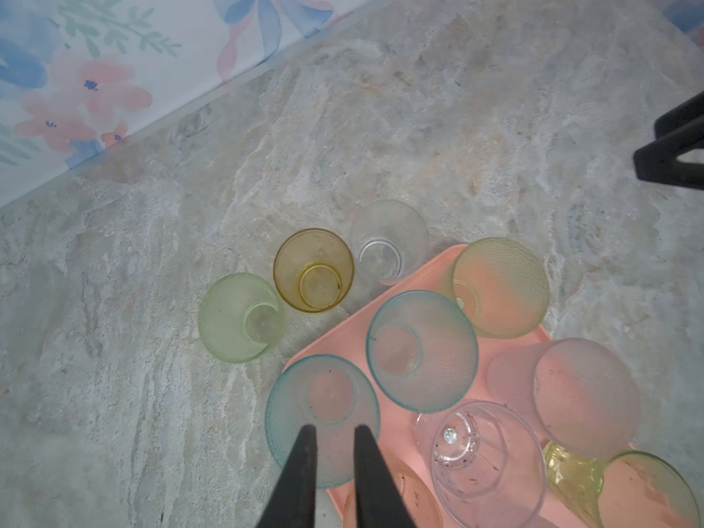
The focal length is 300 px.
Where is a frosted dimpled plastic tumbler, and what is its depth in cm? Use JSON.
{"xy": [566, 383], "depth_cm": 21.9}
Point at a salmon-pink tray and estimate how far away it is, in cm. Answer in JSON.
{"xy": [342, 342], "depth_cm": 32.5}
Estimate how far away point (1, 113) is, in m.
0.32
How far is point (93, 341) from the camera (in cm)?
33.8
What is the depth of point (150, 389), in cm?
32.5
